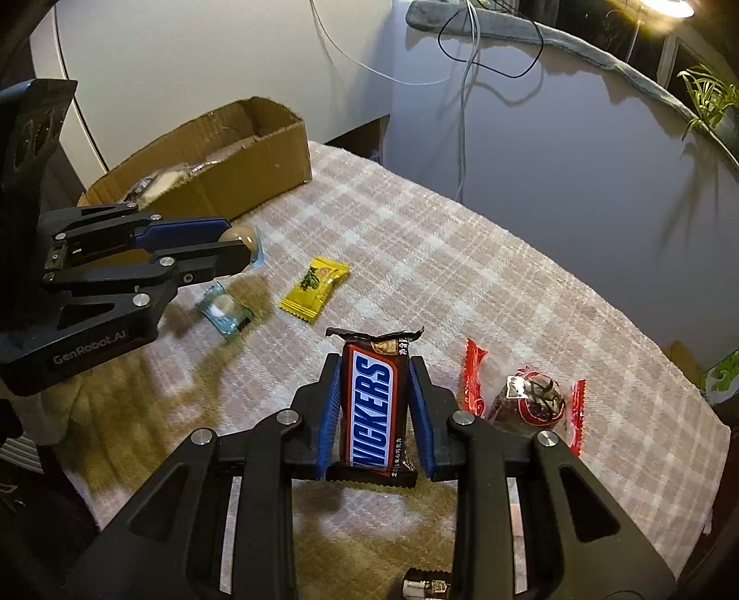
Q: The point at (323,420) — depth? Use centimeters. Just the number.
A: 7.8
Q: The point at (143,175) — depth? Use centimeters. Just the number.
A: 24.6
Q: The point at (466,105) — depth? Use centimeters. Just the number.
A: 49.1
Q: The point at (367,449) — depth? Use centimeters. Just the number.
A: 9.8
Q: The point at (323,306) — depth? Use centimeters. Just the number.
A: 18.2
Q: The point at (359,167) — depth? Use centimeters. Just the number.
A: 26.5
